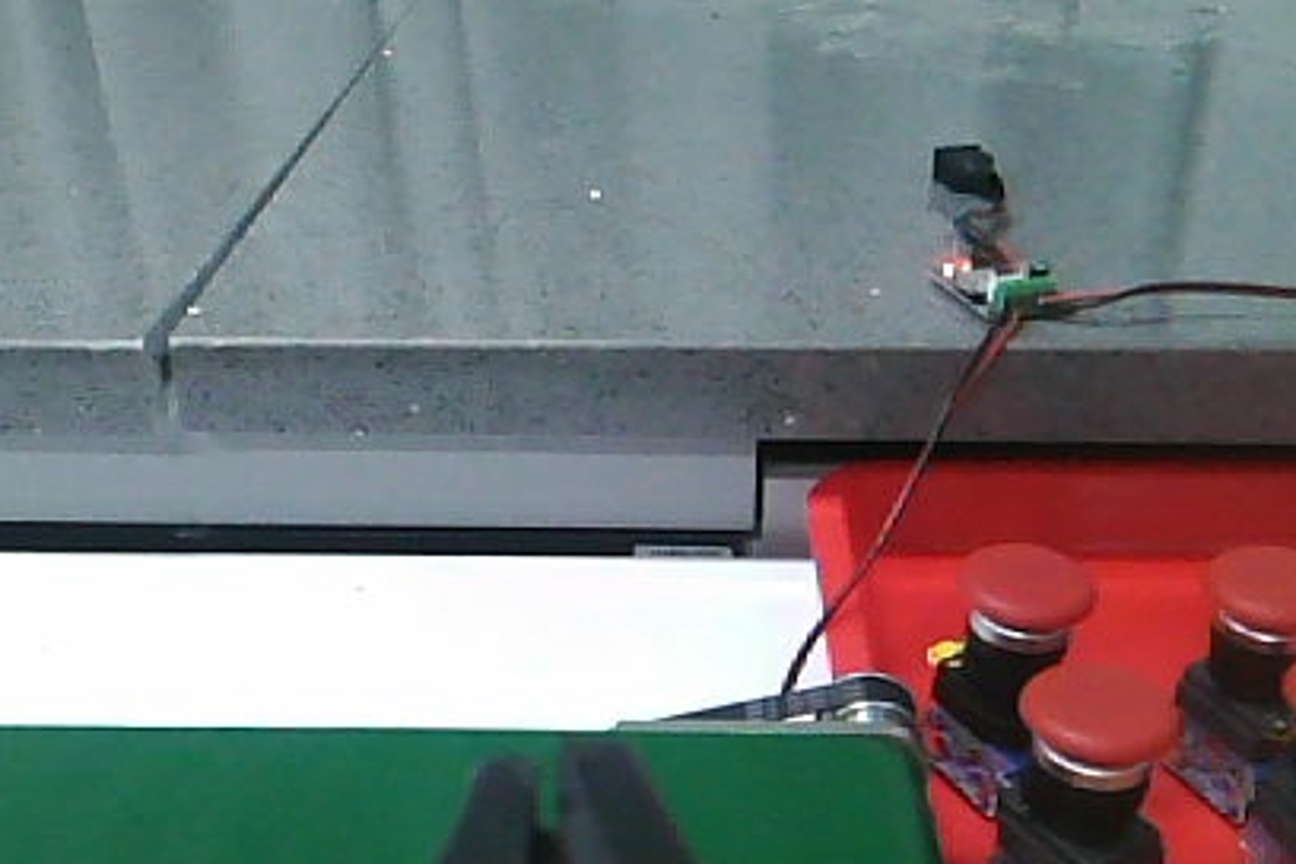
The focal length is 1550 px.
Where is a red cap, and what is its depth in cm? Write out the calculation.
Pixel: (1027, 586)
Edges: (963, 566), (1089, 608)
Size in pixels = √((1089 − 963)² + (608 − 566)²) = 133 px
Actual size ≈ 3.6 cm
Distance from the camera = focal length × actual size / size in pixels = 1550 × 3.6 / 133 = 42.0 cm
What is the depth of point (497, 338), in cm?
56.1
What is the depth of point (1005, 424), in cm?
55.3
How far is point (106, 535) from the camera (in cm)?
63.2
